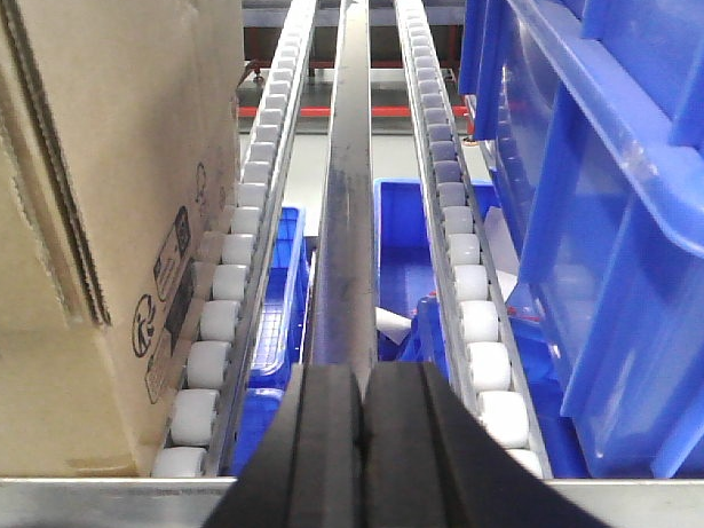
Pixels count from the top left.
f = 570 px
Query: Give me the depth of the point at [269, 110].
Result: Estimated at 0.594 m.
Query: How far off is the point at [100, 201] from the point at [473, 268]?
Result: About 0.272 m, straight-line.
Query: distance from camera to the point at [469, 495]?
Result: Depth: 0.069 m.
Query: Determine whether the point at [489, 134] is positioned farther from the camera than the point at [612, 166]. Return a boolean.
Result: True
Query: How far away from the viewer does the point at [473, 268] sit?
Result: Approximately 0.396 m.
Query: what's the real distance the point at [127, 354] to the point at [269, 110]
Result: Around 0.418 m.
